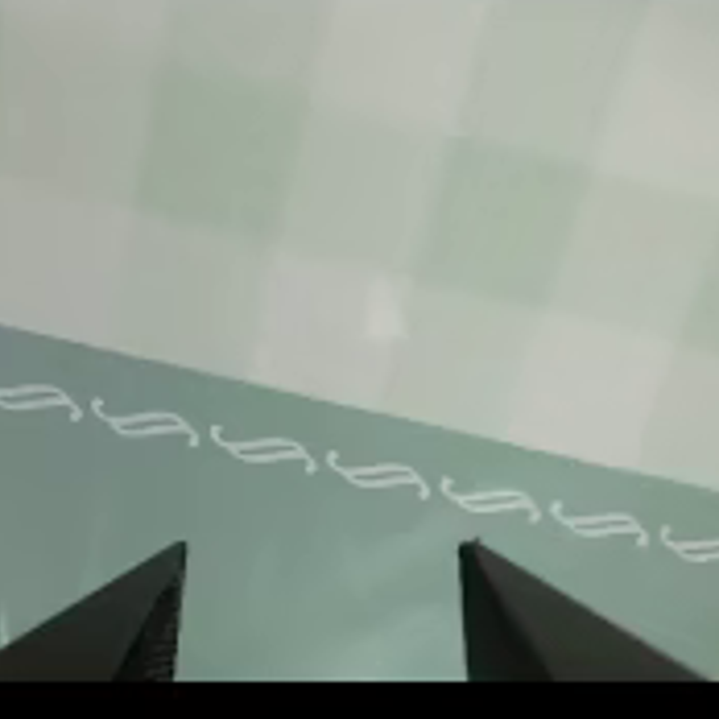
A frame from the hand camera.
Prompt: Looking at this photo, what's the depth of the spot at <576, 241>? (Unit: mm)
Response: Roughly 264 mm.

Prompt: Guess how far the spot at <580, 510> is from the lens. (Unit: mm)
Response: Depth: 289 mm.

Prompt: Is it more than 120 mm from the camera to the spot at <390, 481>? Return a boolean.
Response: true

